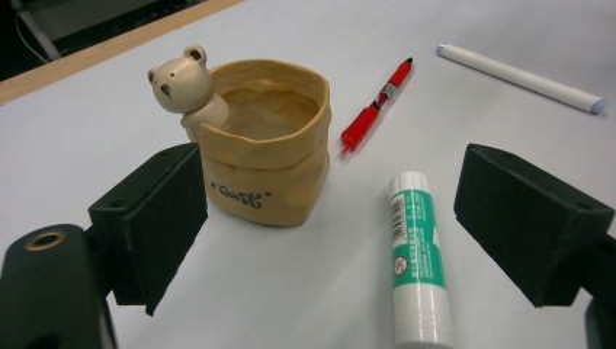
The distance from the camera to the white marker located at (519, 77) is 27.4cm.
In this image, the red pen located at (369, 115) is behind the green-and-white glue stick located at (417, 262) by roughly 9.6cm.
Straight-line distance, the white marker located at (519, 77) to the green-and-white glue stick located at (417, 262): 21.9cm.
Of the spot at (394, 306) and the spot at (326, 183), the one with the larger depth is the spot at (326, 183).
